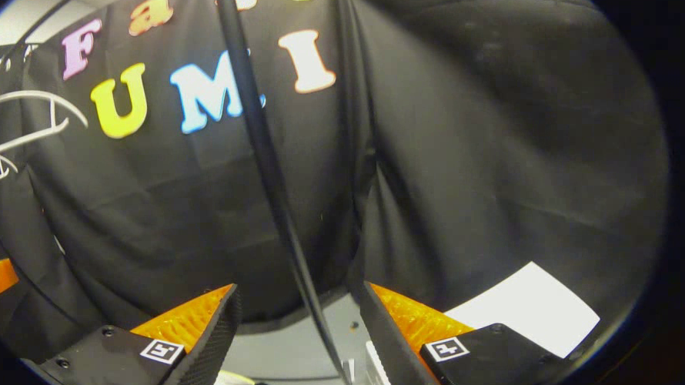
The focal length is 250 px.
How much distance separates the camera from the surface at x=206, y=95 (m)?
0.749 m

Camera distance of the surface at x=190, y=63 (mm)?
681 mm

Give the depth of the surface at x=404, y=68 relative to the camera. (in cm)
72.7 cm

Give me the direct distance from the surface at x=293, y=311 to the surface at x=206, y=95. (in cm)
124.4 cm

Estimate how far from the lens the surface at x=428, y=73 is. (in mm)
665 mm

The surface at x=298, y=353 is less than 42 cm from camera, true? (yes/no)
No

